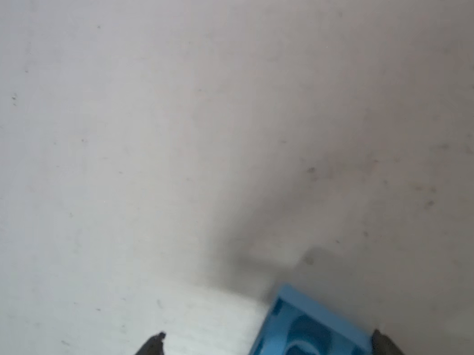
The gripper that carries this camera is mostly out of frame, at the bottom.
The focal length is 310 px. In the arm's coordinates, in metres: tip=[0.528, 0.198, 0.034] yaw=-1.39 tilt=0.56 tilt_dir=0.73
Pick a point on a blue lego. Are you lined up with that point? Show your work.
Blue lego: pixel (311, 353)
Where the gripper would land: (266, 350)
Gap right in the image ≈ 0.014 m
Gap up in the image ≈ 0.000 m
Image right, in the arm's axes = (cos(yaw), sin(yaw)) = (cos(-1.39), sin(-1.39)) = (0.180, -0.984)
Image up, in the arm's axes = (-sin(yaw), cos(yaw)) = (0.984, 0.180)
Move = gap right × image right + gap up × image up = 0.014 × (0.180, -0.984) + 0.000 × (0.984, 0.180) = (0.003, -0.014) m
Goal = tip + move = (0.528, 0.198) + (0.003, -0.014) = (0.531, 0.184) m
Length of the move = √(0.003² + (-0.014)²) = 0.014 m
Lined up (within 0.02 m)? 0.014 < 0.02, so yes
